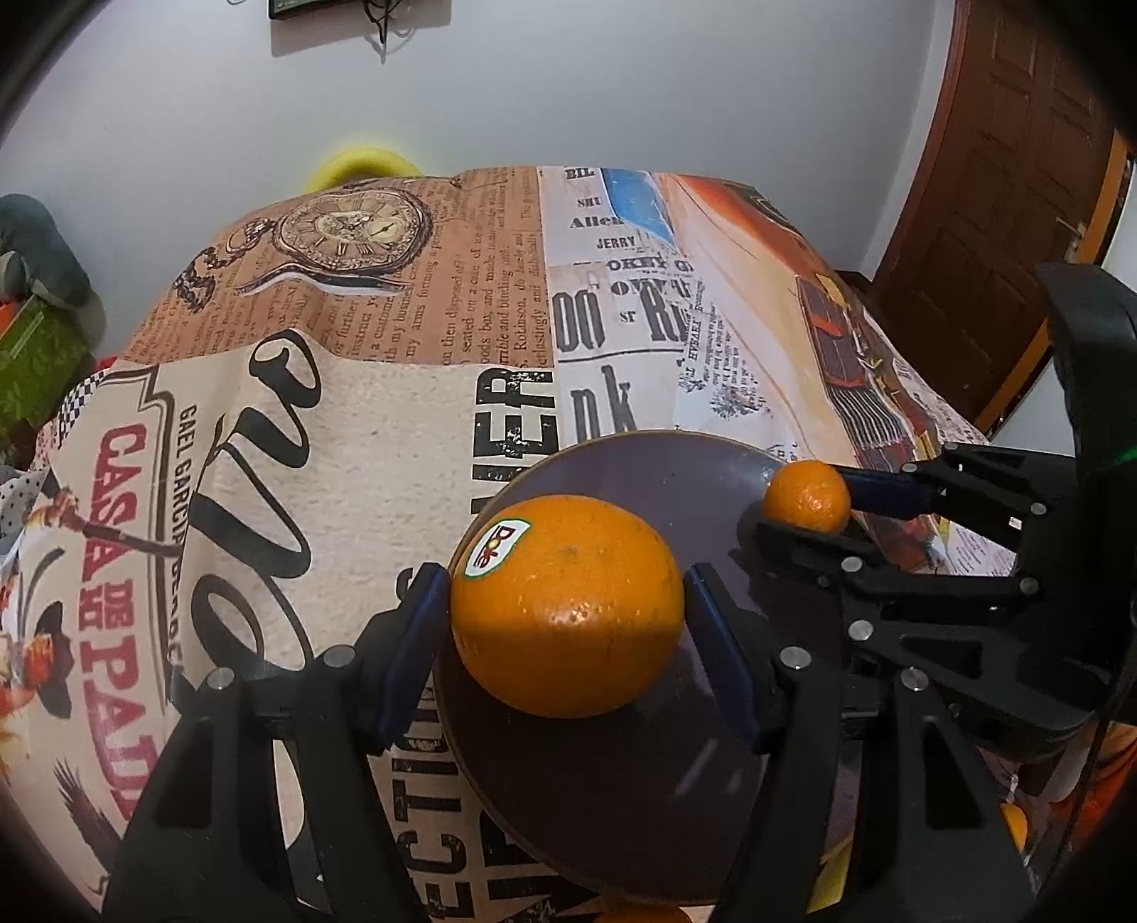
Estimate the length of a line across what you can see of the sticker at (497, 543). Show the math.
Real span ≈ 2.0 cm
Opposite edges: (468, 578), (519, 518)
Span in the image = √((519 − 468)² + (578 − 518)²) = 79 px
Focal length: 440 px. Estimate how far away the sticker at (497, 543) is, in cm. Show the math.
Depth = focal length × real span / span in the image = 440 × 2.0 / 79 = 11.1 cm
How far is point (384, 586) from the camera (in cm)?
15.3
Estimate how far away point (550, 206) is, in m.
0.338
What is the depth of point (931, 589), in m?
0.086
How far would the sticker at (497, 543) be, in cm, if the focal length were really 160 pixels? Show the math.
Depth = focal length × real span / span in the image = 160 × 2.0 / 79 = 4.1 cm
